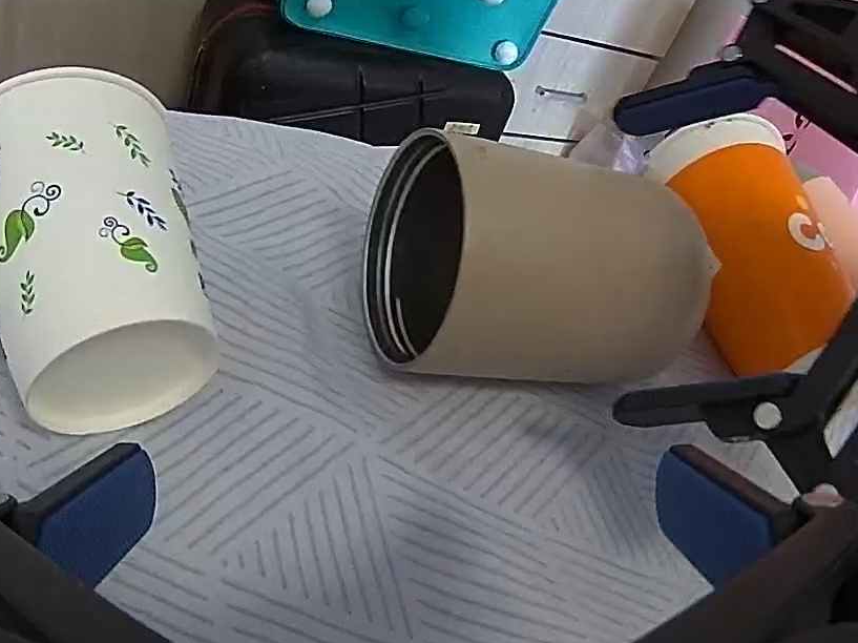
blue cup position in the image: No blue cup in view
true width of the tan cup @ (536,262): 0.07 meters
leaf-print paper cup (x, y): (79,241)
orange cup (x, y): (767,241)
